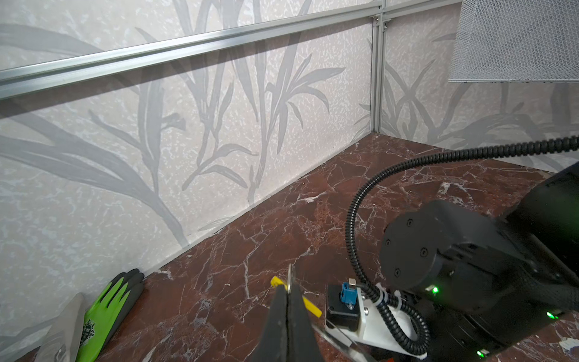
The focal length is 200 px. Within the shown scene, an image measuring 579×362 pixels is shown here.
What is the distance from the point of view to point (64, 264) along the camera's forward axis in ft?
1.32

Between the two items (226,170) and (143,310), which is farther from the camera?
(226,170)

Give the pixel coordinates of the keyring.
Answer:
[313, 311]

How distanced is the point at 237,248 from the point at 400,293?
0.36 m

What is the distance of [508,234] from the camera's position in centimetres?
14.6

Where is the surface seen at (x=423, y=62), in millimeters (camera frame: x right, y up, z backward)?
(434, 353, -651)

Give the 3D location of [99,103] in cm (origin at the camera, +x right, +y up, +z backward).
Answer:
(-33.8, 12.8, -36.1)

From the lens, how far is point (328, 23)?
1.810 ft

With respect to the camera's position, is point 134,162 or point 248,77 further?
point 248,77

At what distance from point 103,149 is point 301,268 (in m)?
0.44

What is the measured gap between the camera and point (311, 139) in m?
0.70

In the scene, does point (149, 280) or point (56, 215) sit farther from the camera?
point (149, 280)

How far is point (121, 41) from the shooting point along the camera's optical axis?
1.156 feet

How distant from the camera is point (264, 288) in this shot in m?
0.39

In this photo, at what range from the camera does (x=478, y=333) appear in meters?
0.16

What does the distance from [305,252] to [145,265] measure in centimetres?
38.8

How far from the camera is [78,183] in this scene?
1.236 feet

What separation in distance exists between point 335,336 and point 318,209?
1.100ft
